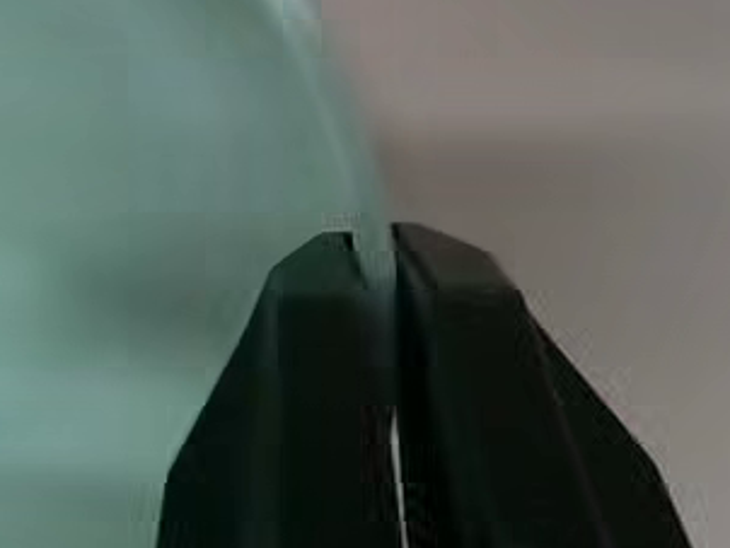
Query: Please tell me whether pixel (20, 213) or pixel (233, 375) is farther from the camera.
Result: Pixel (20, 213).
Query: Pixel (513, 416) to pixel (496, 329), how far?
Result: Around 0.3 inches.
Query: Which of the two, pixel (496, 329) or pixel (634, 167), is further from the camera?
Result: Pixel (634, 167).
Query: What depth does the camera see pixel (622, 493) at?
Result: Around 2.7 inches.
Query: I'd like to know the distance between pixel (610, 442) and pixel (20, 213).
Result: Around 3.5 inches.
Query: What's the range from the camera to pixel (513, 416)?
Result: Around 2.7 inches.
